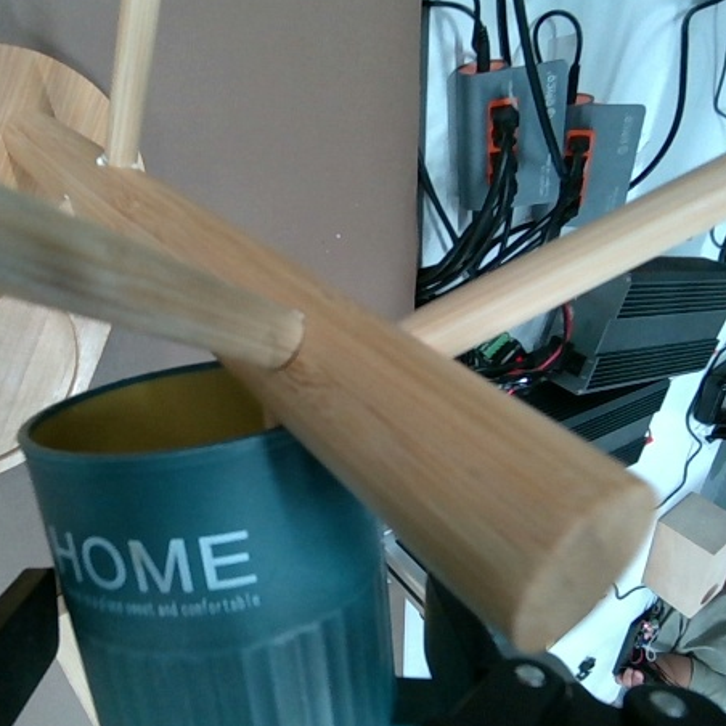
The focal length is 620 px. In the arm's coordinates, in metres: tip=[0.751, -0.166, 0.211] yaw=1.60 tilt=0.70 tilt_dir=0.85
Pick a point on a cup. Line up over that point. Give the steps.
Cup: pixel (220, 574)
Going straight down, the gripper lands at: (43, 321)
Offset right in the picture ≈ -0.018 m, after correcting for the viewing angle (in raw pixels, the point is right of the landing spot)
Offset up in the picture ≈ 0.055 m, after correcting for the viewing angle (in raw pixels, the point is below the landing spot)
Picture right, in the arm's axes = (cos(yaw), sin(yaw)) = (cos(1.60), sin(1.60)) = (-0.029, 1.000)
Picture up, in the arm's axes = (-sin(yaw), cos(yaw)) = (-1.000, -0.029)
Move = offset right × picture right + offset up × picture up = -0.018 × (-0.029, 1.000) + 0.055 × (-1.000, -0.029) = (-0.054, -0.020) m
Goal = tip + move = (0.751, -0.166) + (-0.054, -0.020) = (0.697, -0.186) m
Length of the move = √((-0.054)² + (-0.020)²) = 0.058 m
Already lined up (within 0.02 m)? 0.058 ≥ 0.02, so no
